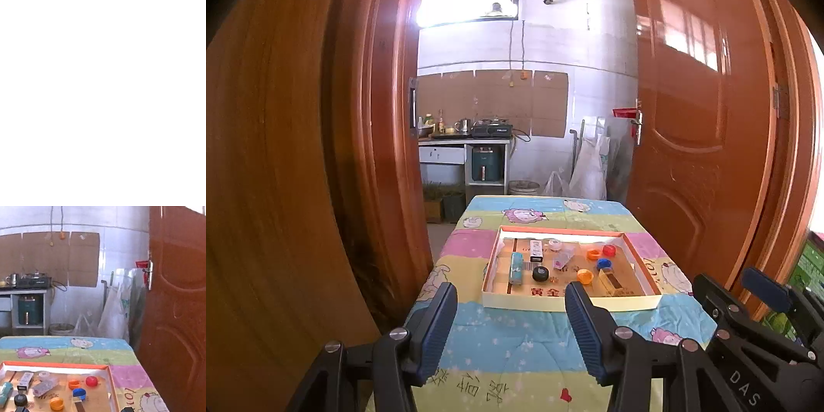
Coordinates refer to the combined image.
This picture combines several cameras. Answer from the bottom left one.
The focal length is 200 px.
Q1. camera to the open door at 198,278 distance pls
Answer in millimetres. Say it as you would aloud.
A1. Seven hundred fourteen millimetres

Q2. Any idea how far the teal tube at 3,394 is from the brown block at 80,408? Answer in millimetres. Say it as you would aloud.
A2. One hundred seventy-nine millimetres

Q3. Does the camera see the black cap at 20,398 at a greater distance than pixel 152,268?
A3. No

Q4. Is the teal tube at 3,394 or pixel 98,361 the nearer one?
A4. The teal tube at 3,394

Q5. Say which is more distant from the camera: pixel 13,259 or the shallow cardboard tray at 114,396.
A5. Pixel 13,259

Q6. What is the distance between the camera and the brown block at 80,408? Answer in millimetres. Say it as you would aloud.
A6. Three hundred forty-seven millimetres

